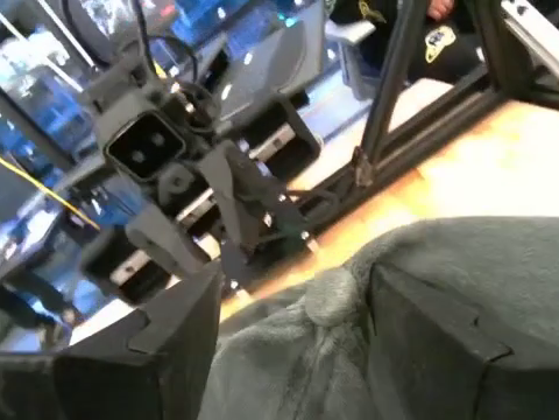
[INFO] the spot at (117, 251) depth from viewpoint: 26.2 cm
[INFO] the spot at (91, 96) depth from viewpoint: 27.2 cm
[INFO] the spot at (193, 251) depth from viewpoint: 22.7 cm
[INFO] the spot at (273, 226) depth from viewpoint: 48.9 cm
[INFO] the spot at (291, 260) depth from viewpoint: 47.1 cm
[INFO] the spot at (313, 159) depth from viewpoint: 28.6 cm
